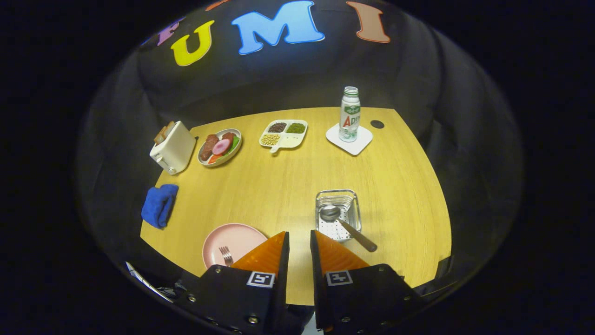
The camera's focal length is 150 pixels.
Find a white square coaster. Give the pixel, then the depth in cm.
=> [360, 142], 48.1 cm
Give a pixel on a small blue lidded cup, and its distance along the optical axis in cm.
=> I'd need a view that shows the small blue lidded cup, and this one doesn't.
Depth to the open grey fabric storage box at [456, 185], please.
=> I don't see an open grey fabric storage box.
